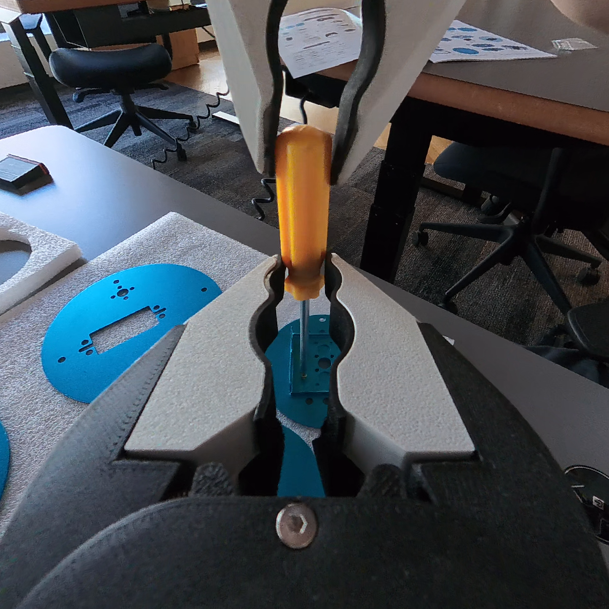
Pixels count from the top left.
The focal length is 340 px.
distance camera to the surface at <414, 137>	22 inches
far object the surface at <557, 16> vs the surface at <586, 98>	The surface at <557, 16>
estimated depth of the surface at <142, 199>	14 inches
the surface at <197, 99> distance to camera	97 inches
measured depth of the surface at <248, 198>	63 inches
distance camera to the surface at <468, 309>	47 inches
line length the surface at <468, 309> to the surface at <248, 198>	42 inches
